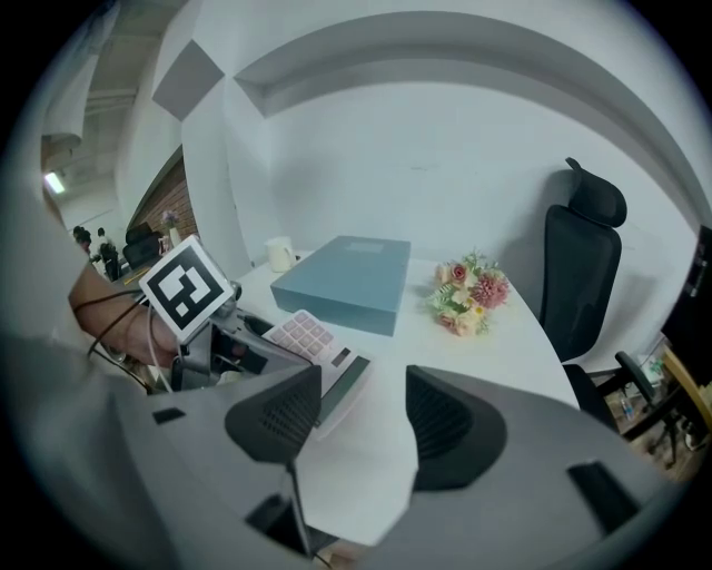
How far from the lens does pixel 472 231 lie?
48.6cm

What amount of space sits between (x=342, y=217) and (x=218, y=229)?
434 millimetres

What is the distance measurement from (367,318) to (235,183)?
0.632 metres

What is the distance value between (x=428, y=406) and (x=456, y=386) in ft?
0.073

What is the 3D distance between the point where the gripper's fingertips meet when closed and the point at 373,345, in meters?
0.164

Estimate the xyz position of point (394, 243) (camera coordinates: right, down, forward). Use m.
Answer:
(0.101, -0.116, 0.487)

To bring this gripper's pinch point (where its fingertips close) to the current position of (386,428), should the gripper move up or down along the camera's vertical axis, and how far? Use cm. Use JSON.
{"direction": "down", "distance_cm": 11.4}

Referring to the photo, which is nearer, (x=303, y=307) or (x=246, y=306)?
(x=303, y=307)

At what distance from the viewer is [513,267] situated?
1.597 feet

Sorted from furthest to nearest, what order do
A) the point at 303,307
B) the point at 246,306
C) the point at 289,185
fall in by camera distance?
1. the point at 289,185
2. the point at 246,306
3. the point at 303,307

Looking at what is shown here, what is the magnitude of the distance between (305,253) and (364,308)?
484mm

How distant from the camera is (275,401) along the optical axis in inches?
2.53

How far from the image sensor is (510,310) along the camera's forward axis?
0.301 metres

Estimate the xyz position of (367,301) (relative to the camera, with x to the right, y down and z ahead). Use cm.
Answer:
(1.1, 3.0, 26.6)

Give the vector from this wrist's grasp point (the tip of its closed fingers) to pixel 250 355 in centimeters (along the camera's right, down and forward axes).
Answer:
(-9.9, 1.8, 3.1)

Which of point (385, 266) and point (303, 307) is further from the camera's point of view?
point (385, 266)

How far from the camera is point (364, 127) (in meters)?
0.422

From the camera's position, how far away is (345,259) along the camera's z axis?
393mm

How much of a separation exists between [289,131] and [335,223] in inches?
16.08

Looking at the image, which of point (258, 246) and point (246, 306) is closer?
point (246, 306)

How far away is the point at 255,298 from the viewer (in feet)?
1.229

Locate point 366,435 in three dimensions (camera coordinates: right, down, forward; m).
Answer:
(0.006, 0.172, 0.148)

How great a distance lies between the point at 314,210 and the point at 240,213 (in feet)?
0.900

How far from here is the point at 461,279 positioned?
0.264m

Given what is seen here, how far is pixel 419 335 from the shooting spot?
0.894 ft

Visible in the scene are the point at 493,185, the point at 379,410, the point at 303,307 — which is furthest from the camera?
the point at 493,185

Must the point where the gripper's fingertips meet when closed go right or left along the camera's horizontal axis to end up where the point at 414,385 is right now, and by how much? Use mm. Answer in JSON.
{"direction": "right", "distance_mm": 41}
